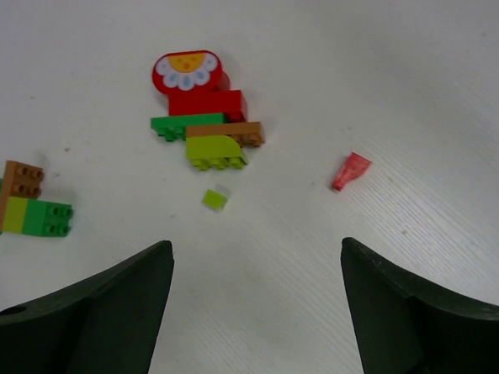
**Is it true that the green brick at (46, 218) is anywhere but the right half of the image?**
Yes

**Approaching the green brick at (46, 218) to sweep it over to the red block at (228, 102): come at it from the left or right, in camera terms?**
Left

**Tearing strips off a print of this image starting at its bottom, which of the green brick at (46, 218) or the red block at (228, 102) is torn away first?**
The green brick

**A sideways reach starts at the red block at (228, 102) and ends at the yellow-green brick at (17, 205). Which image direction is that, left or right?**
Left

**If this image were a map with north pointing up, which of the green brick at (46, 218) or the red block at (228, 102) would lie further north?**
The red block

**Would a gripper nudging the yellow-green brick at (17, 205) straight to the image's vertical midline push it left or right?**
Right

